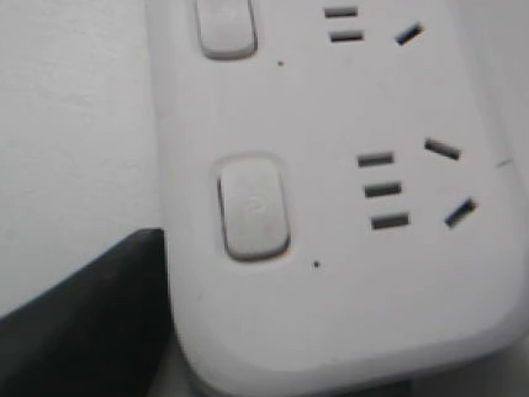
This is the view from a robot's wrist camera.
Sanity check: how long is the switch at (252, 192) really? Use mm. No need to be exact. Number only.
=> 19
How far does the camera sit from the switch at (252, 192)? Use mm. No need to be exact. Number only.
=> 111
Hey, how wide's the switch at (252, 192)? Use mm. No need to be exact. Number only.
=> 11
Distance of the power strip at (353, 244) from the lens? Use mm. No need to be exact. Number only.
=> 110
